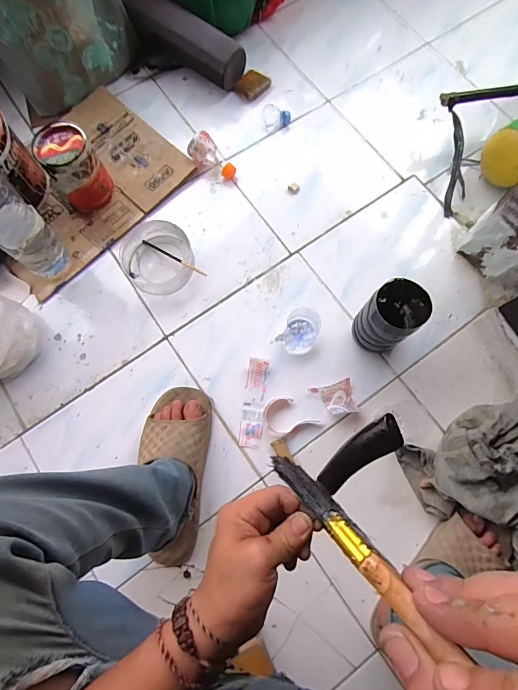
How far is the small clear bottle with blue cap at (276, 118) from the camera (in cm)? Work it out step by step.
Edge pixels: (261, 118), (291, 118)
Actual size ≈ 6.5 cm
Size in the image = 291 − 261 = 30 px
Focal length ≈ 380 px
Distance = focal length × actual size ÷ size in the image = 380 × 6.5 ÷ 30 = 82.3 cm
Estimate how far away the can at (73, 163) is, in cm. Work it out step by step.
Edge pixels: (47, 124), (98, 210)
Actual size ≈ 19.8 cm
Size in the image = √((98 − 47)² + (210 − 124)²) = 100 px
Distance = focal length × actual size ÷ size in the image = 380 × 19.8 ÷ 100 = 75.2 cm
